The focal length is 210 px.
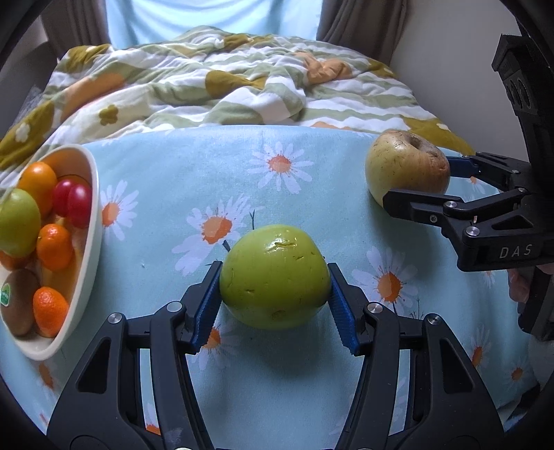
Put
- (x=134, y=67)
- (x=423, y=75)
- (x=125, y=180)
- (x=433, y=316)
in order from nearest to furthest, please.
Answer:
1. (x=433, y=316)
2. (x=125, y=180)
3. (x=134, y=67)
4. (x=423, y=75)

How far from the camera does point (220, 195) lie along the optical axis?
0.156m

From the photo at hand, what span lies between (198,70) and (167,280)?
594mm

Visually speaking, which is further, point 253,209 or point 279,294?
point 253,209

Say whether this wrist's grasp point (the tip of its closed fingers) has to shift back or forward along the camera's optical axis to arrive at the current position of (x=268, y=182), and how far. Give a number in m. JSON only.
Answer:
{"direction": "forward", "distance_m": 0.035}

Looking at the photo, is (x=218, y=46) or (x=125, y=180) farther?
(x=218, y=46)

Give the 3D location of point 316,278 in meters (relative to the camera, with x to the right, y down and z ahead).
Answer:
(0.018, 0.029, 0.089)

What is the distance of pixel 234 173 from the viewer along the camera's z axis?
0.167 metres

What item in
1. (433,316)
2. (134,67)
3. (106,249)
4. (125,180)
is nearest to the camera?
(433,316)

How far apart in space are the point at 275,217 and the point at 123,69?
2.523ft

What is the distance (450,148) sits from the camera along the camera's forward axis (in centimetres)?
36.3

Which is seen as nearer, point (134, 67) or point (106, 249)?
point (106, 249)

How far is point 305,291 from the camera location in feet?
0.278

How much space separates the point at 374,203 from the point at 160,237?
6.73 inches

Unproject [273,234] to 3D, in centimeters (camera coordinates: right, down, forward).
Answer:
(-0.1, 1.0, 9.6)

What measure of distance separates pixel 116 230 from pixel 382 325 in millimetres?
180

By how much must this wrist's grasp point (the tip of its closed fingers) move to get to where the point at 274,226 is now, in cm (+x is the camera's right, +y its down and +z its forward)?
(-0.1, -2.7, -2.8)

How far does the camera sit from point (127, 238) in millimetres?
132

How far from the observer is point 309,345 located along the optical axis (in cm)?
11.3

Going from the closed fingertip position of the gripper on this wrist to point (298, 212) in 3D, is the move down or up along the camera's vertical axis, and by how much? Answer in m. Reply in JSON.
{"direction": "up", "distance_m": 0.034}

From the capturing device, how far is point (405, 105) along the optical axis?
547 millimetres

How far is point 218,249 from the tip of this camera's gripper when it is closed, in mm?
39

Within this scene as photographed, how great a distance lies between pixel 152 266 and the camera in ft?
0.412

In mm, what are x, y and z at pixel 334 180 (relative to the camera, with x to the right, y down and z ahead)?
(50, -26, 174)

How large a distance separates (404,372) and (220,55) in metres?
0.986

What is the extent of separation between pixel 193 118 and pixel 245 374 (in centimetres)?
51.5

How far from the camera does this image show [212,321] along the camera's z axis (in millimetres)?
85
